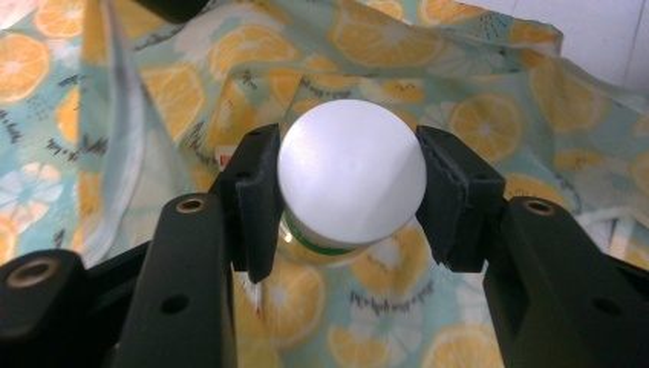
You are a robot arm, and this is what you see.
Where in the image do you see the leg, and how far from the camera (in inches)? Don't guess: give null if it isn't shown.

null

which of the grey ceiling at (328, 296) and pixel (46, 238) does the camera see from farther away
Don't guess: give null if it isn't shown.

null

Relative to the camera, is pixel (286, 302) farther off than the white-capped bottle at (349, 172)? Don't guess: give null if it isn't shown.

Yes

